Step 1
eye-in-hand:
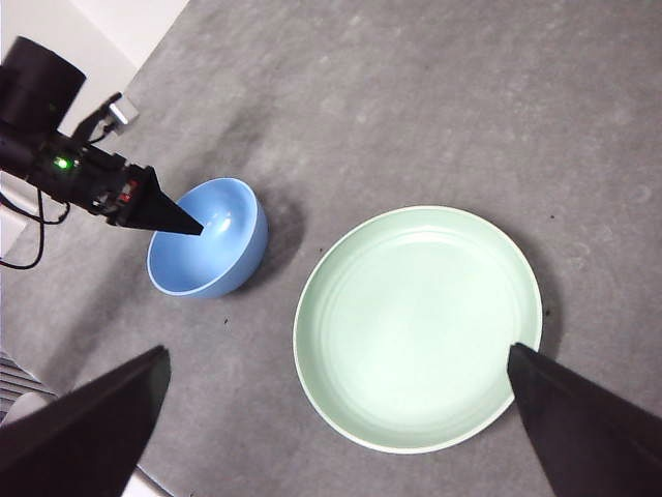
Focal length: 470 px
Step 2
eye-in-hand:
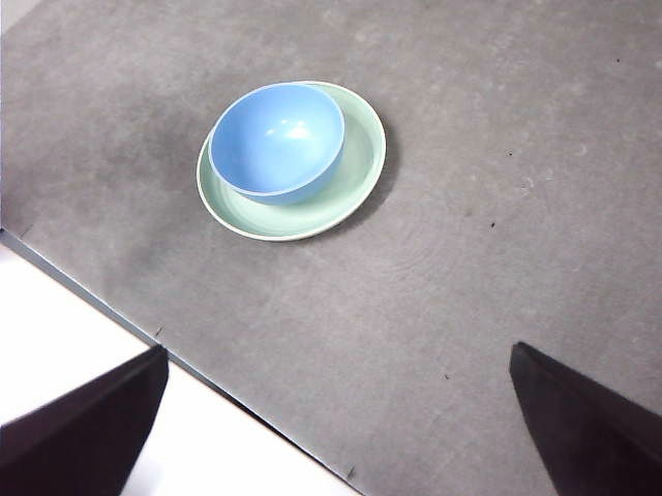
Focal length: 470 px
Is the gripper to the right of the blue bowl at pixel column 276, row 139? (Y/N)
Y
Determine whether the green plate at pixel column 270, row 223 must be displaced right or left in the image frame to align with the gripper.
right
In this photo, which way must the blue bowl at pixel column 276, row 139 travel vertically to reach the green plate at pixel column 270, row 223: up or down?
down
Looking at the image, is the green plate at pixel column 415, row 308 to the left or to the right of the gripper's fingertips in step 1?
right
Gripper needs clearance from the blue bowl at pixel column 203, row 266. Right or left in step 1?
right
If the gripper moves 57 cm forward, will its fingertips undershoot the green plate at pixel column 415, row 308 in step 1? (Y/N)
N
